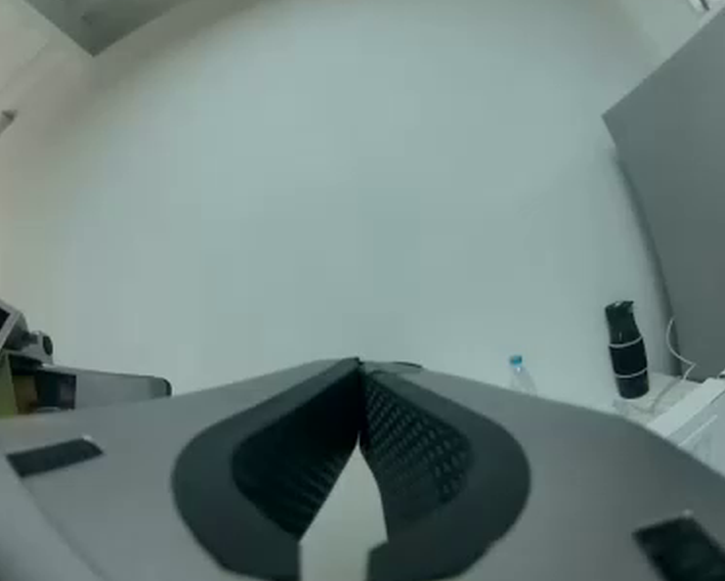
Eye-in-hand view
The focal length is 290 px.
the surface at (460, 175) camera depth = 71.8 centimeters
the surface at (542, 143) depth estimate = 70.3 centimeters
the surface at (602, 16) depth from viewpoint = 67.1 centimeters
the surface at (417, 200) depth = 72.6 centimeters
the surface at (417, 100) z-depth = 72.7 centimeters
